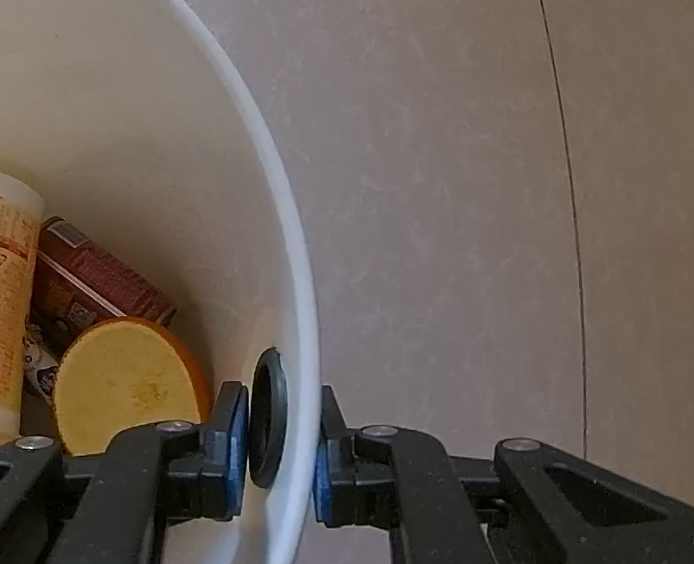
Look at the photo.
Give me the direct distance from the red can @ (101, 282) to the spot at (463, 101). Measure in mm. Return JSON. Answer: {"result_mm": 344}
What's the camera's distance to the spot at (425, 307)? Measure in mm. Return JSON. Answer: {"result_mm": 455}
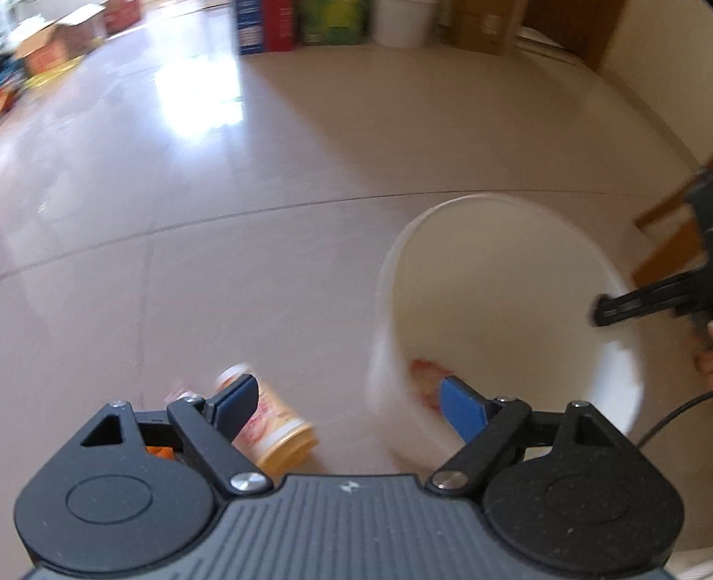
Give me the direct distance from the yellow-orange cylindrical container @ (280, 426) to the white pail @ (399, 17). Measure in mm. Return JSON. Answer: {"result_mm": 1327}
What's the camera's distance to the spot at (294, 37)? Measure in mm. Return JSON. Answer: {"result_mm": 965}
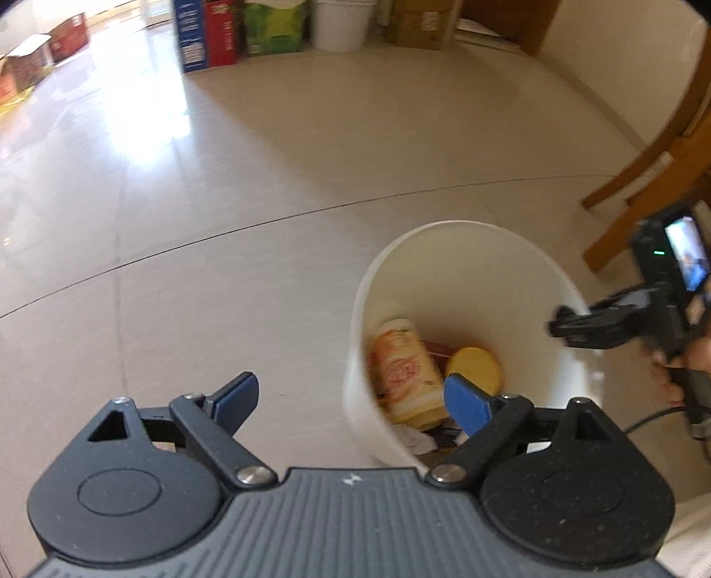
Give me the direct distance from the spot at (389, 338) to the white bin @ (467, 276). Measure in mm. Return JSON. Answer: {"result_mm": 111}
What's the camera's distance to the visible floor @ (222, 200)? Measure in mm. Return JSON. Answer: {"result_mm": 593}
